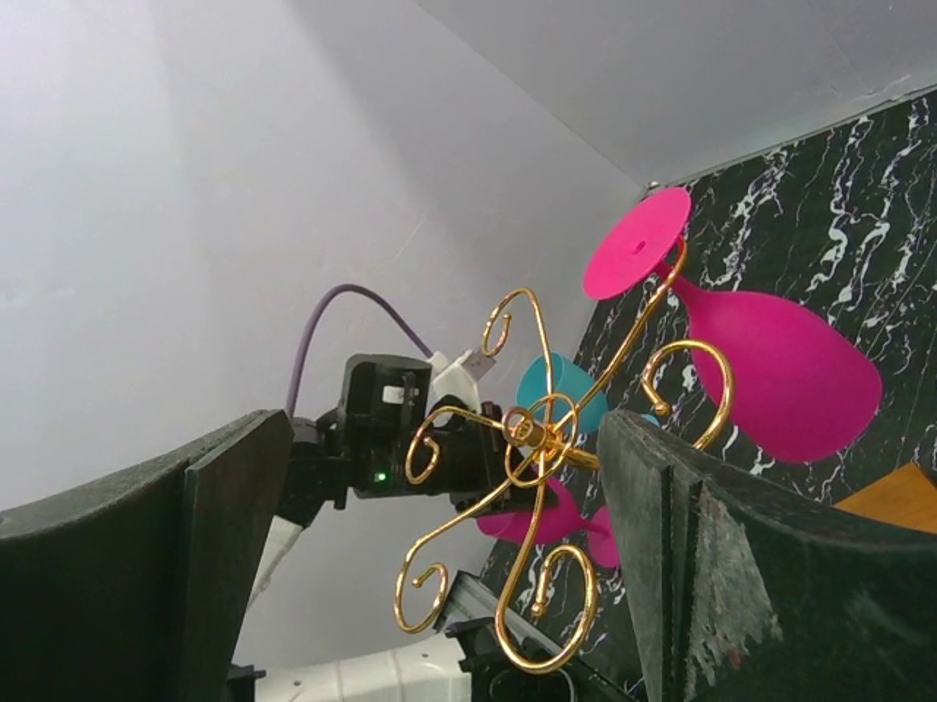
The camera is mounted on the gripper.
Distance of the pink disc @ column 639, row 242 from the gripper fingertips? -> The fingertips are 207 millimeters from the pink disc @ column 639, row 242.
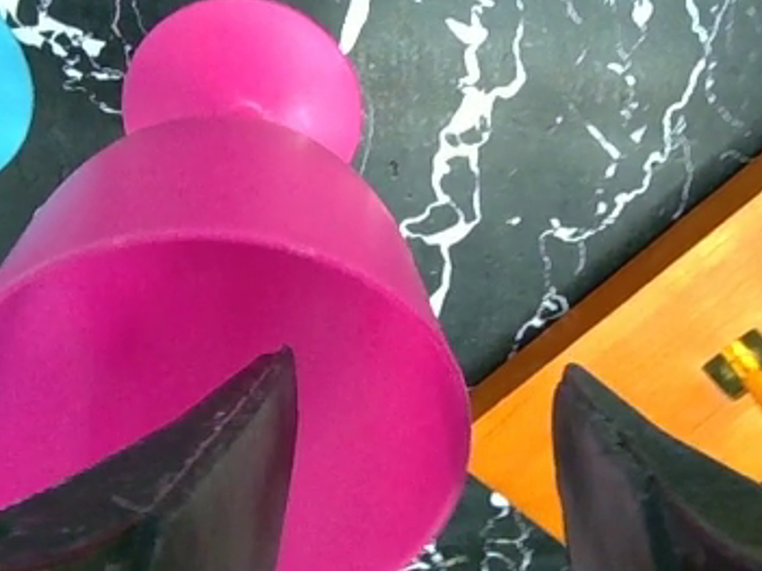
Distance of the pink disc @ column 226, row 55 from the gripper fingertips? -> The fingertips are 150 millimeters from the pink disc @ column 226, row 55.
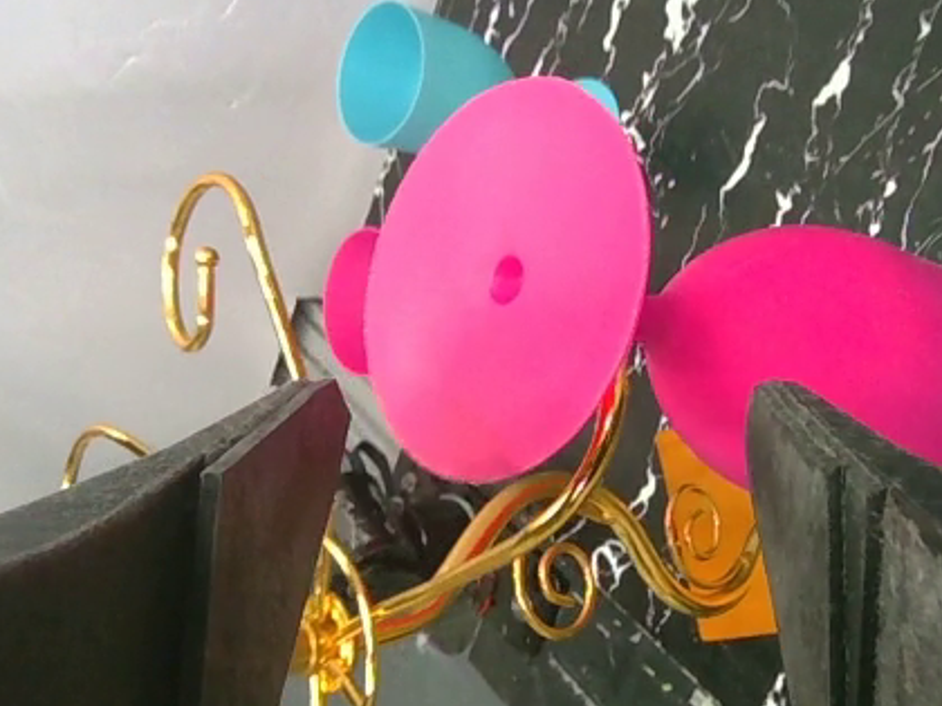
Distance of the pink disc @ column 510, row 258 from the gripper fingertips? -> The fingertips are 29 millimeters from the pink disc @ column 510, row 258.
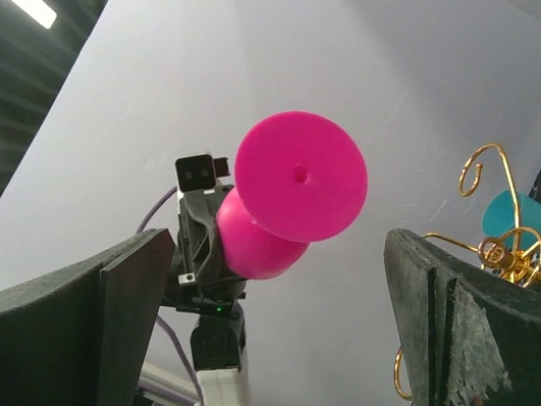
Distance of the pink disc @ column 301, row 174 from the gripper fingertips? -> The fingertips are 64 millimeters from the pink disc @ column 301, row 174.
